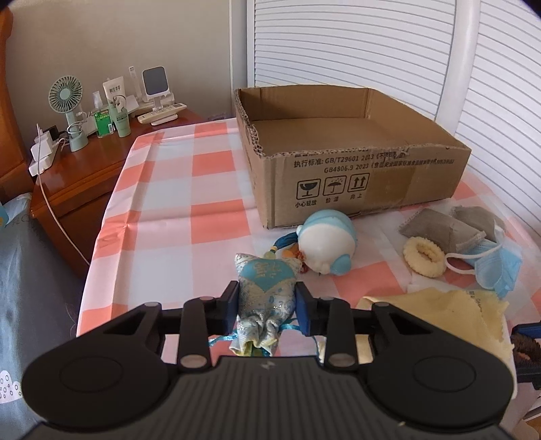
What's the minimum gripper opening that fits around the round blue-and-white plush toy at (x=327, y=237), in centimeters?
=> 4.3 cm
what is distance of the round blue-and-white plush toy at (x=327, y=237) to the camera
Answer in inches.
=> 6.9 in
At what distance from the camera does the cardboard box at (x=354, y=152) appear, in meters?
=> 0.187 m
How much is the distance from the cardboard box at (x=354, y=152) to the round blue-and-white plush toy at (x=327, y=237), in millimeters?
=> 73 mm
